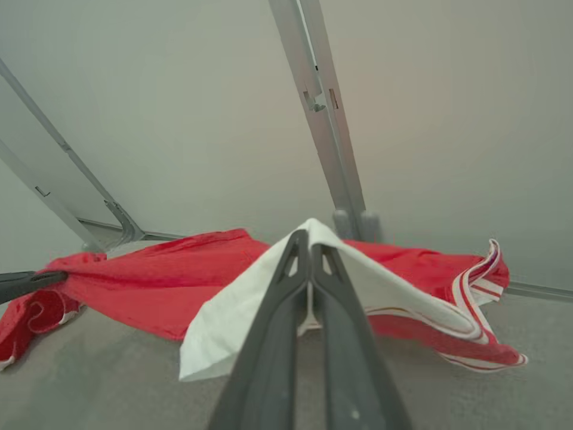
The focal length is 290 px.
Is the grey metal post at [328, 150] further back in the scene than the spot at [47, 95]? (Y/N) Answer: N
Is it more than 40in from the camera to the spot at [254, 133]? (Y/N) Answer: N
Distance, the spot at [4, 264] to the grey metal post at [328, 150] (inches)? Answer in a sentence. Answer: As the crow flies, the spot at [4, 264] to the grey metal post at [328, 150] is 37.0in.
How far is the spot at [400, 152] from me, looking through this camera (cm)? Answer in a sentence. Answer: Measured from the camera, the spot at [400, 152] is 48.4cm away.
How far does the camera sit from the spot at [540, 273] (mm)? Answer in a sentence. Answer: Along the camera's viewing axis, the spot at [540, 273] is 500mm out.
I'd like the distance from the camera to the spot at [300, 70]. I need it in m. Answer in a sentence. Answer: Measured from the camera, the spot at [300, 70] is 0.474m away.
